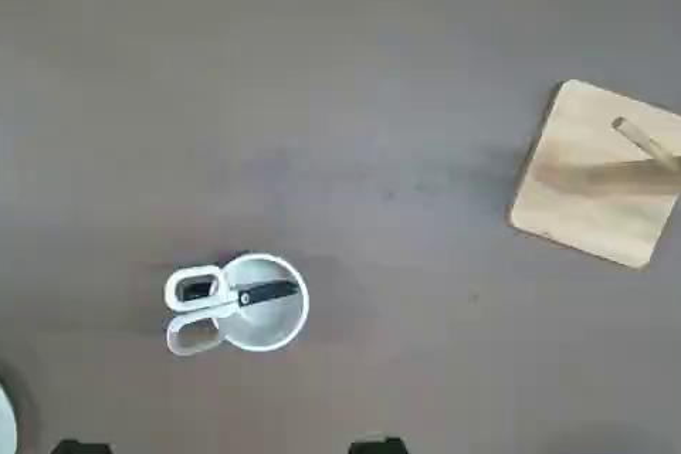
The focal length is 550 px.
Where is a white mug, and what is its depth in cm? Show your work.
Position in the image: (258, 328)
Endpoints: (234, 258), (239, 346)
Apparent size = sqrt((239 - 234)^2 + (346 - 258)^2) = 88 px
True size: about 9.1 cm
Distance = focal length * true size / apparent size = 550 * 9.1 / 88 = 56.9 cm
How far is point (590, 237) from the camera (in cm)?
58.3
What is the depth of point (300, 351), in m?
0.620
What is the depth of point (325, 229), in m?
0.600
